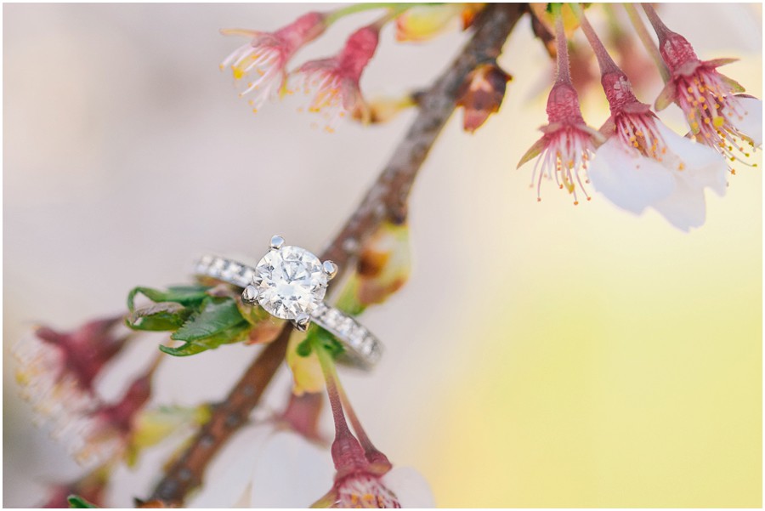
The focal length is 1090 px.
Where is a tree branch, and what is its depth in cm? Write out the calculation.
Position in the image: (346, 241)
Endpoints: (166, 503), (512, 3)
Size in the image = √((512 − 166)² + (503 − 3)²) = 608 px
True size ≈ 6.3 cm
Depth = focal length × true size / size in the image = 1090 × 6.3 / 608 = 11.3 cm
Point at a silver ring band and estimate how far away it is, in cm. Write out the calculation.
Position in the image: (321, 315)
Endpoints: (202, 257), (381, 354)
Size in the image = √((381 − 202)² + (354 − 257)²) = 204 px
True size ≈ 2.0 cm
Depth = focal length × true size / size in the image = 1090 × 2.0 / 204 = 10.7 cm
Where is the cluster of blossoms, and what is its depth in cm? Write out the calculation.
Position in the image: (84, 407)
Endpoints: (48, 327), (128, 463)
Size in the image = √((128 − 48)² + (463 − 327)²) = 158 px
True size ≈ 1.7 cm
Depth = focal length × true size / size in the image = 1090 × 1.7 / 158 = 11.7 cm
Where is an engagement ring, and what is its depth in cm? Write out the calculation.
Position in the image: (296, 294)
Endpoints: (207, 255), (381, 347)
Size in the image = √((381 − 207)² + (347 − 255)²) = 197 px
True size ≈ 1.9 cm
Depth = focal length × true size / size in the image = 1090 × 1.9 / 197 = 10.5 cm
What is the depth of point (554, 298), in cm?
12.7
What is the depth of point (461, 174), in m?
0.131
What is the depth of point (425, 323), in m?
0.130
